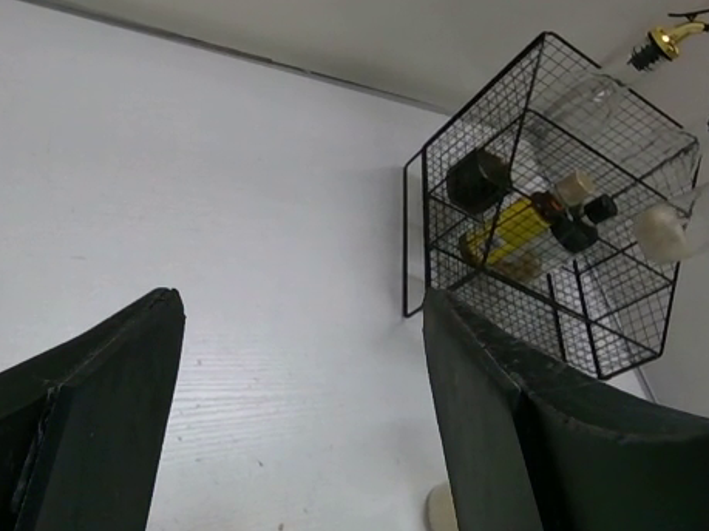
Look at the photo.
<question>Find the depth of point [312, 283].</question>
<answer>Point [312, 283] sits about 57.4 centimeters away.</answer>
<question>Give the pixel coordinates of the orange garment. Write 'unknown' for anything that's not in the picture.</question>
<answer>unknown</answer>
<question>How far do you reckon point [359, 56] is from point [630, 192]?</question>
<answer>It comes to 36.7 centimeters.</answer>
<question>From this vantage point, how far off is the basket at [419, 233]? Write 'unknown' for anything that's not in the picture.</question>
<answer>It's about 70.2 centimeters away.</answer>
